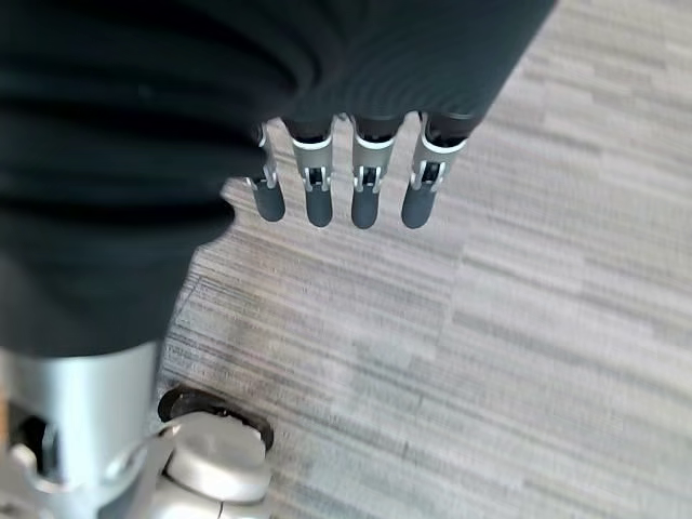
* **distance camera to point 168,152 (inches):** 2
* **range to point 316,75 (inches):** 3
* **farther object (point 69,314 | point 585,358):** point 585,358
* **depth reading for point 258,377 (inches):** 20
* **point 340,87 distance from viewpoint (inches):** 3
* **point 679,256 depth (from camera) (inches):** 20
